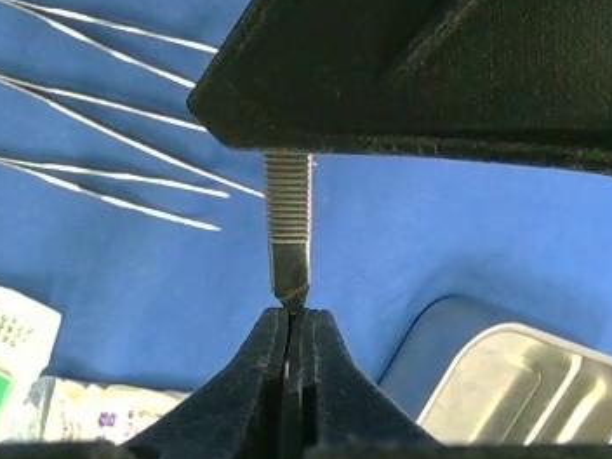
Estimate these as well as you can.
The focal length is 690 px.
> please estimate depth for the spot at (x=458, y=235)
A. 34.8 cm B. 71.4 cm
A
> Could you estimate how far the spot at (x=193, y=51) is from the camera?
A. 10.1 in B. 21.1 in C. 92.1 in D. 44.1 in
A
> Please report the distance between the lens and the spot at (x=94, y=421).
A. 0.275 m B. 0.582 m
A
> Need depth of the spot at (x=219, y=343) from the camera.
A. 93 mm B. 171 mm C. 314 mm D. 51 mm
C
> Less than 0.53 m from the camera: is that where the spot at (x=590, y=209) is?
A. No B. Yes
B
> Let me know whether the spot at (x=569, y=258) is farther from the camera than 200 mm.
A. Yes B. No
A
